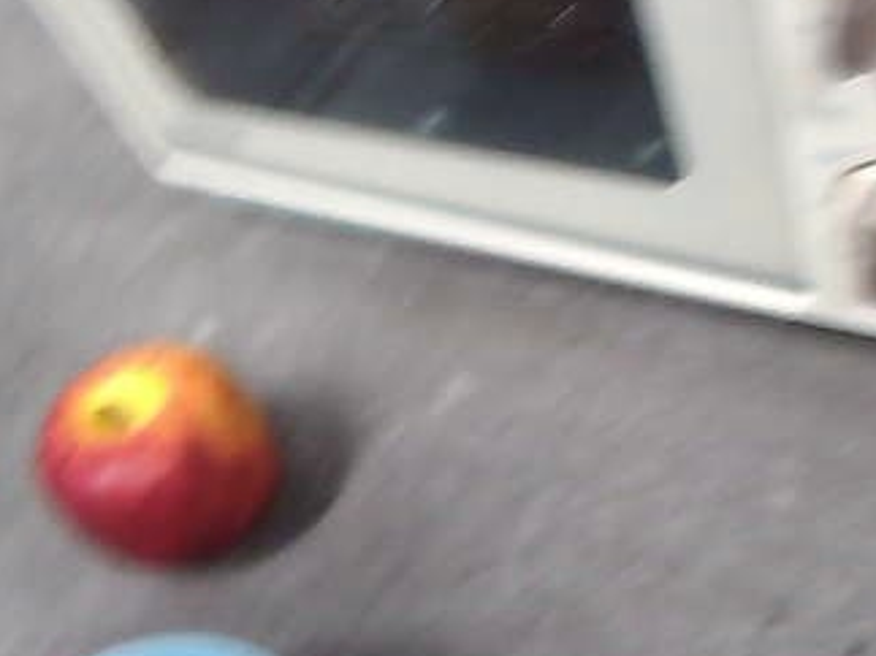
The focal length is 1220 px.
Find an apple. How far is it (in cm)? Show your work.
Position in the image: (158, 459)
Opposite edges: (81, 378), (240, 537)
Span in the image = sqrt((240 - 81)^2 + (537 - 378)^2) = 225 px
True span ≈ 7.3 cm
Depth = focal length * true span / span in the image = 1220 * 7.3 / 225 = 39.6 cm
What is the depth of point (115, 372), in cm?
39.9
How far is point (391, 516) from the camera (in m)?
0.412
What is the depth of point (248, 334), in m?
0.489
